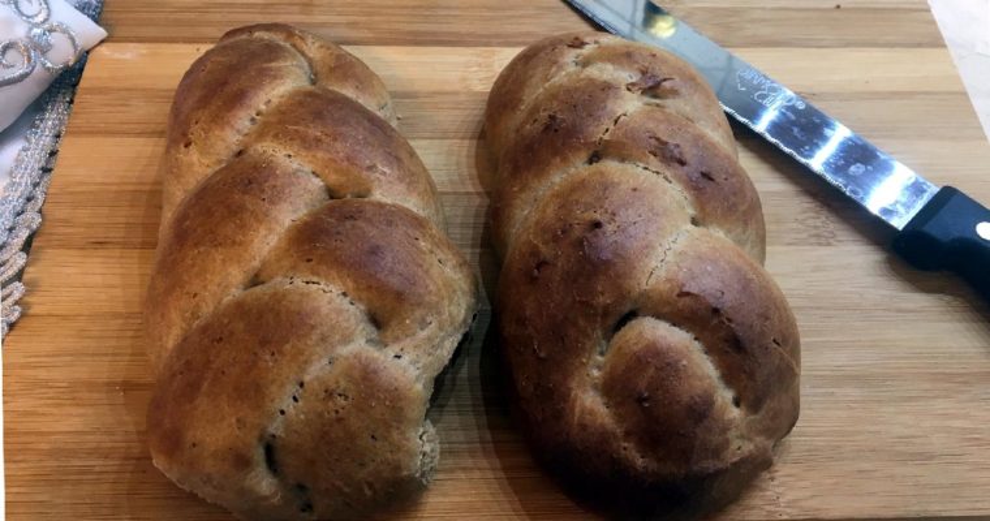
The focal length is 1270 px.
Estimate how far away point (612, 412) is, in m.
0.535
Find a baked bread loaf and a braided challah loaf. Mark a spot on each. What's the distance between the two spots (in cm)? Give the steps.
Baked bread loaf: at (297, 287), depth ≈ 53.1 cm
Braided challah loaf: at (635, 275), depth ≈ 54.2 cm
Gap across the image ≈ 14.3 cm
Depth gap = 54.2 − 53.1 = 1.1 cm
Straight-line distance = √(gap across the image² + depth gap²) = √(14.3² + 1.1²) = 14.3 cm
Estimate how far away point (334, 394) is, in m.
0.518
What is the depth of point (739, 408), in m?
0.540
